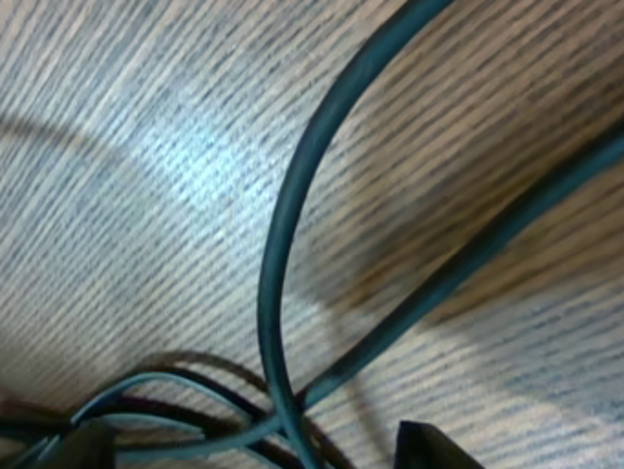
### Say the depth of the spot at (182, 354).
138 millimeters

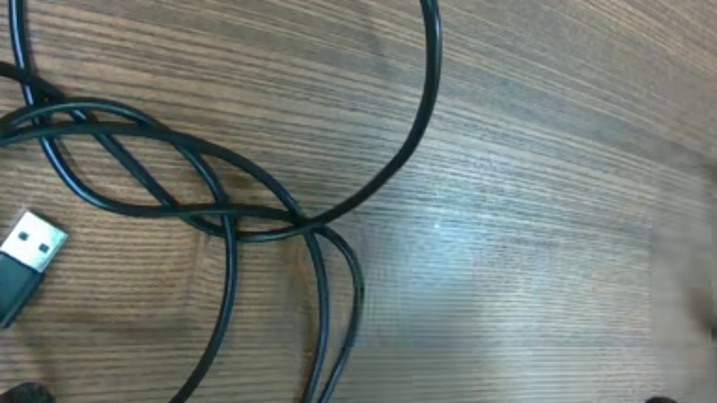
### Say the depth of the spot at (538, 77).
258 millimeters

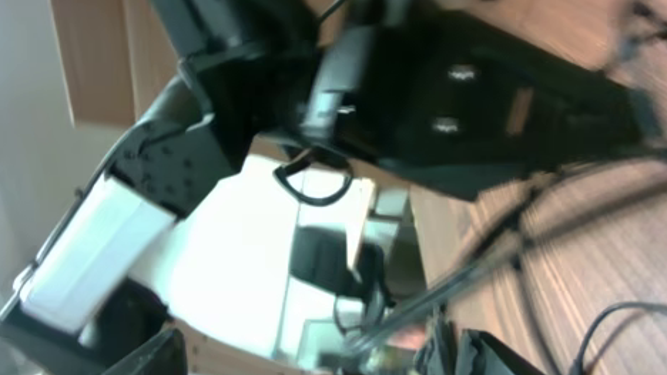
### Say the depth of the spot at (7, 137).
2453 millimeters

